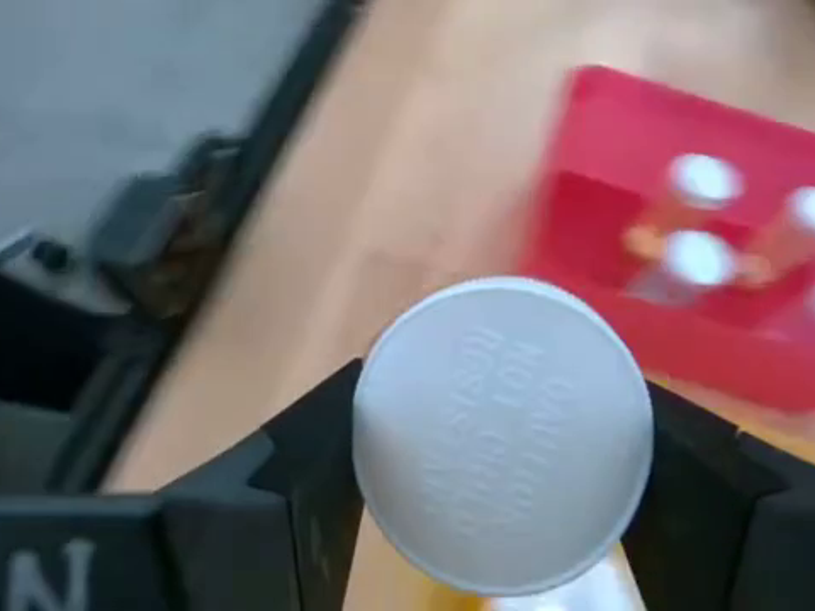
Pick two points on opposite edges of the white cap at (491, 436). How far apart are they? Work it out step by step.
Physical size ≈ 4.3 cm
Edges: (355, 436), (651, 436)
Size in pixels = 651 − 355 = 296 px
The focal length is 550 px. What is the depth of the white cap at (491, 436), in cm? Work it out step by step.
Depth = focal length × physical size / size in pixels = 550 × 4.3 / 296 = 8.0 cm
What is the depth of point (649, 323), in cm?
22.8
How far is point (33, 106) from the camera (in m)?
1.114
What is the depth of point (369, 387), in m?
0.081
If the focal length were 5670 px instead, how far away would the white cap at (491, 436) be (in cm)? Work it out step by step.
Depth = focal length × physical size / size in pixels = 5670 × 4.3 / 296 = 82.4 cm
